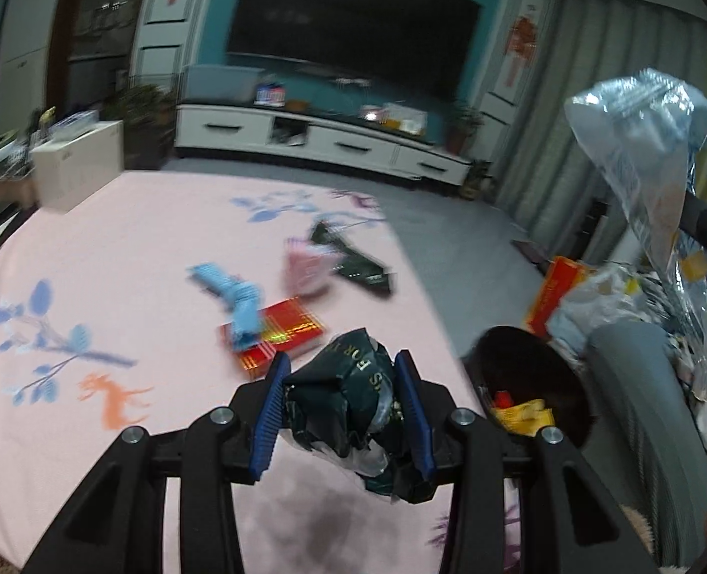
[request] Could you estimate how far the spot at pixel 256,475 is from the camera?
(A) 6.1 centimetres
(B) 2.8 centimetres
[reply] (A)
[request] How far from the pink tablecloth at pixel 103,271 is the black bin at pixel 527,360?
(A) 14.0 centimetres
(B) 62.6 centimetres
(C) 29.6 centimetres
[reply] (B)
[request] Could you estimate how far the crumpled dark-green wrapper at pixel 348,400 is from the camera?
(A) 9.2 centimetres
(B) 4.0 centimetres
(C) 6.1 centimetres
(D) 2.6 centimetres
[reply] (A)
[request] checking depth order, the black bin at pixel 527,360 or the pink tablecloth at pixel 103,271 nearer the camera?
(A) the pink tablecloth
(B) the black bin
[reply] (A)
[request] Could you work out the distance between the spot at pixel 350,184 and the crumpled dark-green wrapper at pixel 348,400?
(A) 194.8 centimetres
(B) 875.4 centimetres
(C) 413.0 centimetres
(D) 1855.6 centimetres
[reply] (A)
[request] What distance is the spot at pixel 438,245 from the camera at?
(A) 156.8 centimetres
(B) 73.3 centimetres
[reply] (A)
